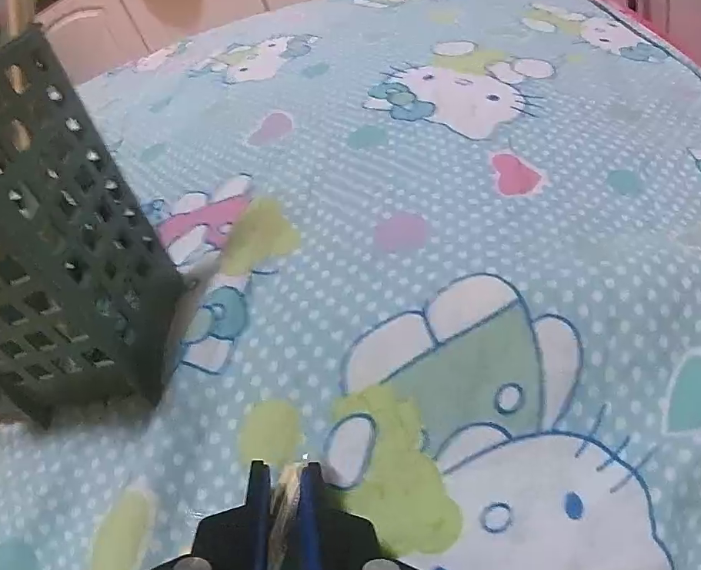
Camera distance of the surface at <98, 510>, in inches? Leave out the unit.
4.9

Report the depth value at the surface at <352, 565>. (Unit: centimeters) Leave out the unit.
7.0

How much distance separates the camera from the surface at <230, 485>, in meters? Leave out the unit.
0.123

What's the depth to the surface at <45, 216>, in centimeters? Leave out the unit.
11.2

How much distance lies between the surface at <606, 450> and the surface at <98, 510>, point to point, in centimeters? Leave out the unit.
15.5

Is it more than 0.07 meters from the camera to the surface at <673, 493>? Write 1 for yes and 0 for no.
1

